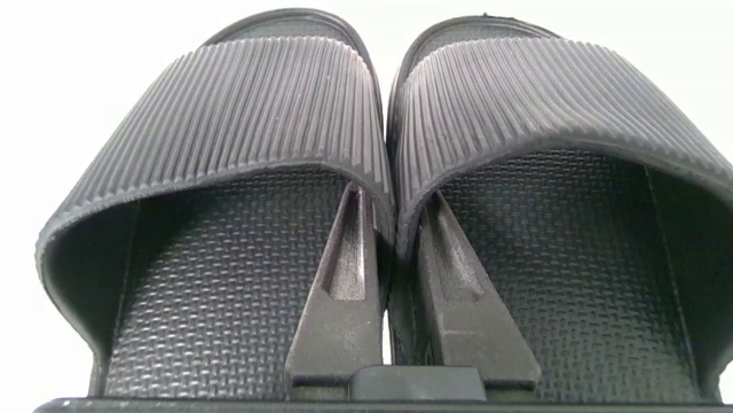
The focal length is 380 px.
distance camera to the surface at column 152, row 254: 6.8 inches
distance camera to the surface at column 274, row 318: 6.2 inches
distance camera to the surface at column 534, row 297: 6.5 inches
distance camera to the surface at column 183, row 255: 6.8 inches
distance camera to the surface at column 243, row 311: 6.3 inches
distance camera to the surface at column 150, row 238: 6.9 inches
